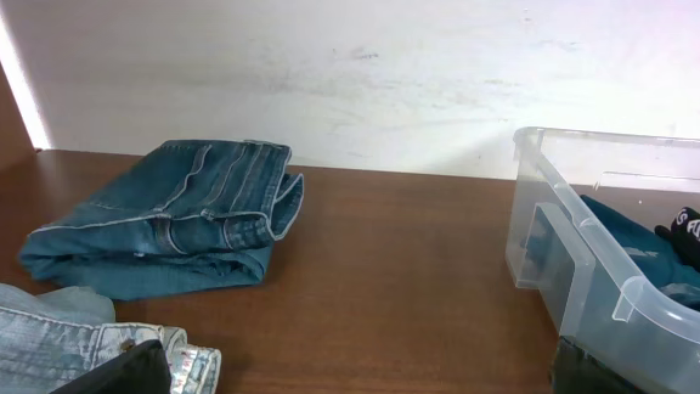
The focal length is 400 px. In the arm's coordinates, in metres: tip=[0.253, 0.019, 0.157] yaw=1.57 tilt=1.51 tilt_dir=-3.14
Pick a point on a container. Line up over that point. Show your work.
Container: at (673, 348)
Where the gripper would land: below the picture
Offset right in the picture ≈ 0.145 m
Offset up in the picture ≈ 0.061 m
Picture right, in the arm's axes = (cos(yaw), sin(yaw)) = (cos(1.57), sin(1.57)) = (0.001, 1.000)
Picture up, in the arm's axes = (-sin(yaw), cos(yaw)) = (-1.000, 0.001)
Move = offset right * picture right + offset up * picture up = 0.145 * (0.001, 1.000) + 0.061 * (-1.000, 0.001) = (-0.061, 0.145) m
New position = tip + move = (0.253, 0.019) + (-0.061, 0.145) = (0.192, 0.164) m
Distance to move = sqrt((-0.061)^2 + 0.145^2) = 0.157 m
Already lined up (within 0.02 m)? 0.157 >= 0.02, so no
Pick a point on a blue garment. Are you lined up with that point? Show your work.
Blue garment: at (171, 235)
Where the gripper would land: below the picture
Offset right in the picture ≈ -0.164 m
Offset up in the picture ≈ 0.228 m
Picture right, in the arm's axes = (cos(yaw), sin(yaw)) = (cos(1.57), sin(1.57)) = (0.001, 1.000)
Picture up, in the arm's axes = (-sin(yaw), cos(yaw)) = (-1.000, 0.001)
Move = offset right * picture right + offset up * picture up = -0.164 * (0.001, 1.000) + 0.228 * (-1.000, 0.001) = (-0.228, -0.164) m
New position = tip + move = (0.253, 0.019) + (-0.228, -0.164) = (0.025, -0.145) m
Distance to move = sqrt((-0.228)^2 + (-0.164)^2) = 0.281 m
Lined up (within 0.02 m)? 0.281 >= 0.02, so no
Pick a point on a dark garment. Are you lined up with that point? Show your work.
Dark garment: at (682, 283)
Where the gripper would land: below the picture
Offset right in the picture ≈ 0.251 m
Offset up in the picture ≈ 0.173 m
Picture right, in the arm's axes = (cos(yaw), sin(yaw)) = (cos(1.57), sin(1.57)) = (0.001, 1.000)
Picture up, in the arm's axes = (-sin(yaw), cos(yaw)) = (-1.000, 0.001)
Move = offset right * picture right + offset up * picture up = 0.251 * (0.001, 1.000) + 0.173 * (-1.000, 0.001) = (-0.173, 0.251) m
New position = tip + move = (0.253, 0.019) + (-0.173, 0.251) = (0.080, 0.270) m
Distance to move = sqrt((-0.173)^2 + 0.251^2) = 0.305 m
Lined up (within 0.02 m)? 0.305 >= 0.02, so no
